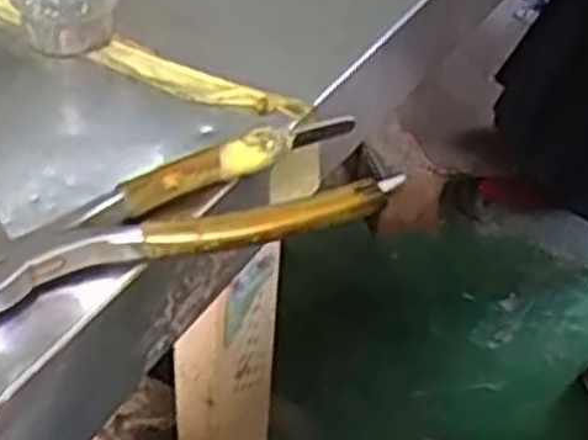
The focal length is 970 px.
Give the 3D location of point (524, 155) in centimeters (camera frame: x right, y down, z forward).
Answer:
(31.6, -8.8, 132.6)

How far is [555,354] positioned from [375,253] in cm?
27.4

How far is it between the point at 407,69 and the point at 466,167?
16.6cm

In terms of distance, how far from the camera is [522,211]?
1.42 m

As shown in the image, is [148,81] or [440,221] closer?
[148,81]

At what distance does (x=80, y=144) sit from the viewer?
1.403ft

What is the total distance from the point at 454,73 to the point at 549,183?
213mm

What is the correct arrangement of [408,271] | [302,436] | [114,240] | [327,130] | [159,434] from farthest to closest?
[408,271]
[302,436]
[159,434]
[327,130]
[114,240]

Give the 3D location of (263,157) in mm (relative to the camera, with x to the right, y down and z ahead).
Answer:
(-13, -26, 404)

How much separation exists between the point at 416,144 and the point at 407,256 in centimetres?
15.6

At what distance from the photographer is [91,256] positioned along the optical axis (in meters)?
0.36

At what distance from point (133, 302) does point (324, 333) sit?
0.86 m

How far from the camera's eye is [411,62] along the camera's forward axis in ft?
4.50

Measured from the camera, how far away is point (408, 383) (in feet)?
3.97

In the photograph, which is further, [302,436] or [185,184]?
[302,436]

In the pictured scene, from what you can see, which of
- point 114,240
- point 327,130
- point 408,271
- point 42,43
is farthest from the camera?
point 408,271

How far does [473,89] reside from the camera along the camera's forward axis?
1.45m

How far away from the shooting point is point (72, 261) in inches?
14.29

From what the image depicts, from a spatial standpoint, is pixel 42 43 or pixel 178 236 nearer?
pixel 178 236

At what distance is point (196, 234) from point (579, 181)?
3.433 feet

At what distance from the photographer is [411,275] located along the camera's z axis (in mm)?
1324

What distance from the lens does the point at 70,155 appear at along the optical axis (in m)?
0.42

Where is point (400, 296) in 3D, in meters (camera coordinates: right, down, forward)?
(0.142, 0.102, 1.297)
